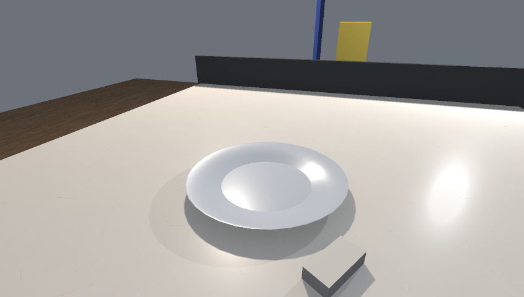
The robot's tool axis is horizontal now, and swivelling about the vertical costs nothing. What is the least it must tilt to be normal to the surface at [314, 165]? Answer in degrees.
71
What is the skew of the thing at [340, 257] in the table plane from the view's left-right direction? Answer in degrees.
41
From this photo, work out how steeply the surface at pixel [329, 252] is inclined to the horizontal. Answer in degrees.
0
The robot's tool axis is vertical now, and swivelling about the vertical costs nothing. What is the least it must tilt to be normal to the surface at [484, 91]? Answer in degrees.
90
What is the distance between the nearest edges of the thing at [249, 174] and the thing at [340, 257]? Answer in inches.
1.1
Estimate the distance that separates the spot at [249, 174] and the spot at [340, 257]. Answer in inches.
8.2
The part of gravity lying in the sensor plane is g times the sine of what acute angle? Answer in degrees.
65
